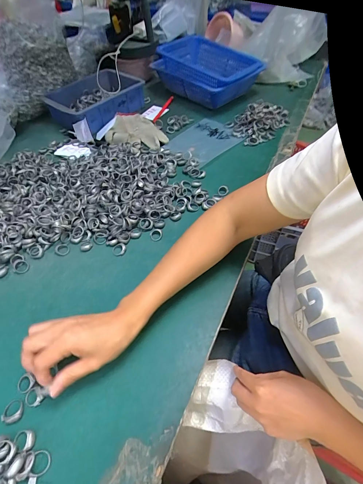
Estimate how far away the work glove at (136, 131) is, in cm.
68.9
